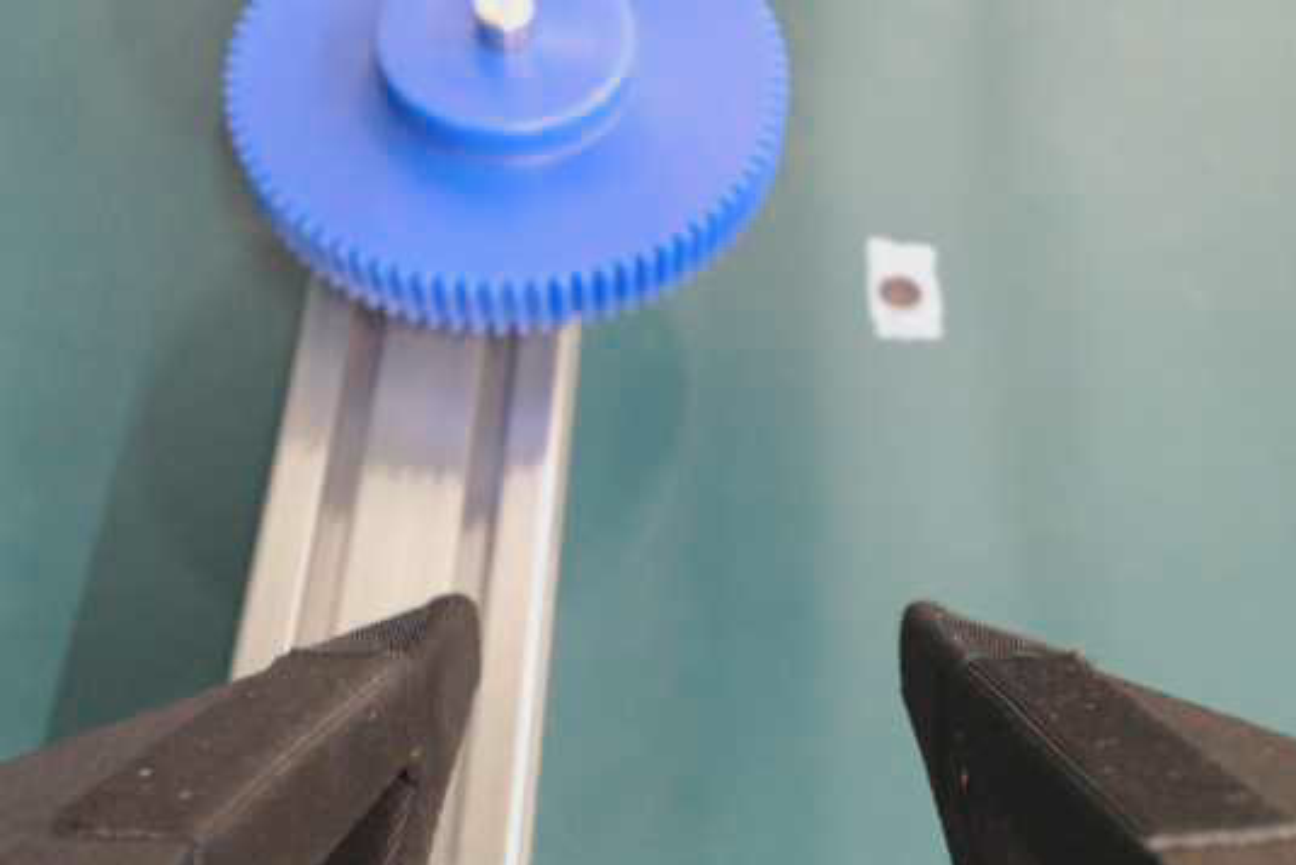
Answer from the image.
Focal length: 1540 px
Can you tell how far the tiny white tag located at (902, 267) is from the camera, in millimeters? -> 406 millimeters.
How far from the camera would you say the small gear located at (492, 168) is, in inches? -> 12.9 inches.
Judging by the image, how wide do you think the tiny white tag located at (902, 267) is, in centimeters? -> 1.9 centimeters.
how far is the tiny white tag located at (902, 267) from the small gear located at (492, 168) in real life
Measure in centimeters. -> 12.3 centimeters.
